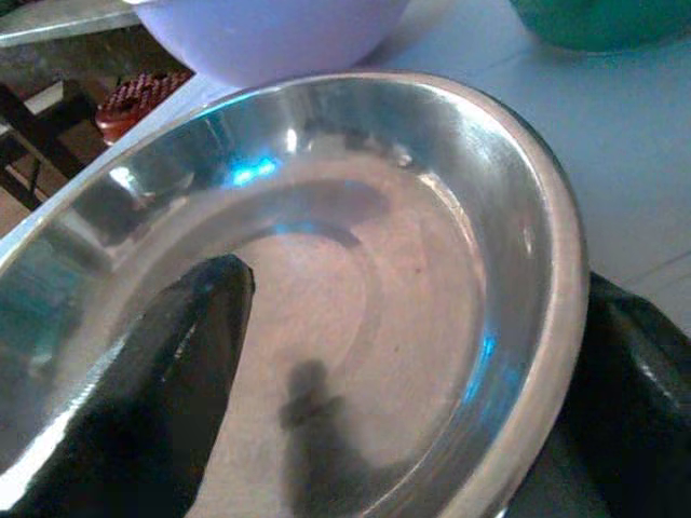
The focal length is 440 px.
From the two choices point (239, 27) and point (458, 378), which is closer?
point (458, 378)

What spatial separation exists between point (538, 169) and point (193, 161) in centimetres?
13.3

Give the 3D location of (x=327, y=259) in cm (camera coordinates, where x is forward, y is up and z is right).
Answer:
(14.2, -0.2, -0.6)

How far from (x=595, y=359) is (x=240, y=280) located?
0.07m

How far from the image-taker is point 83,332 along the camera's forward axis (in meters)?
0.16

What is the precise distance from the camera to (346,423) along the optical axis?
100mm

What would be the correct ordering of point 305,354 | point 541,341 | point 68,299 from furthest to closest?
1. point 68,299
2. point 305,354
3. point 541,341

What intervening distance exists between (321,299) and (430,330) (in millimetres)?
36

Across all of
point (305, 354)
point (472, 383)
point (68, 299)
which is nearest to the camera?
point (472, 383)

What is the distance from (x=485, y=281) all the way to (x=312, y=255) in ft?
0.20

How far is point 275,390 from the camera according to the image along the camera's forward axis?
114mm

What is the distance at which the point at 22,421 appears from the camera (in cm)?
13.3

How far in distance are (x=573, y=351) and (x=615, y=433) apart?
17mm

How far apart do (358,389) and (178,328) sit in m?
0.05

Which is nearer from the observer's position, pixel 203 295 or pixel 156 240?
pixel 203 295

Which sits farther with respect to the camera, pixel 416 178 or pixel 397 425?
pixel 416 178

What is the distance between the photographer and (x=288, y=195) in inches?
6.50

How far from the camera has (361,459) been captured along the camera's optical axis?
93mm

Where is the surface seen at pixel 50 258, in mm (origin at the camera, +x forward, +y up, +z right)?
(156, -2, -107)

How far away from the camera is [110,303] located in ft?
0.55

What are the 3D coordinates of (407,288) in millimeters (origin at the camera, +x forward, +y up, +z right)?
(119, -10, 17)

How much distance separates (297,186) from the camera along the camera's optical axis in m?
0.16

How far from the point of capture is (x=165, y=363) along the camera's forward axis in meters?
0.06
